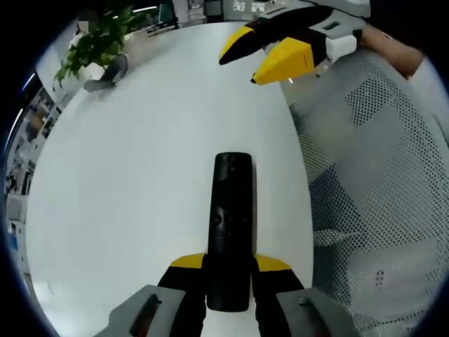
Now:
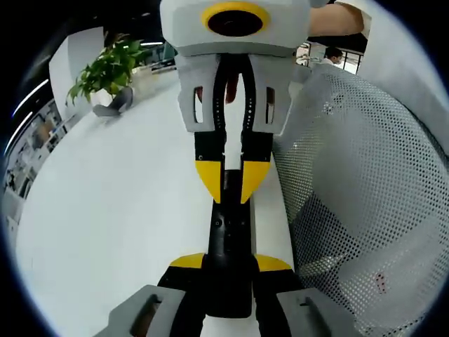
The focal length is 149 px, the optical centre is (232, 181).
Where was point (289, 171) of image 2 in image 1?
[310, 146]
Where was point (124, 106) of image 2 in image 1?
[118, 74]
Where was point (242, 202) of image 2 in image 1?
moved
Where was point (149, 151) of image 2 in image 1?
[154, 122]
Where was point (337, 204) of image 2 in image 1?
[355, 190]
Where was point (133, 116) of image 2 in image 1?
[130, 83]
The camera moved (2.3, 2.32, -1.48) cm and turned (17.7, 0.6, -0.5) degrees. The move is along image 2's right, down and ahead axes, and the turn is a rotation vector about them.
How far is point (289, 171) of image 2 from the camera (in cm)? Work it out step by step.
Same point in image 1: (310, 146)
Lens distortion: too large to triangulate
Depth ≈ 19.7 cm
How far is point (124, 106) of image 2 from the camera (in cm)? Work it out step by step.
Same point in image 1: (118, 74)
Lens distortion: too large to triangulate
Depth ≈ 38.7 cm
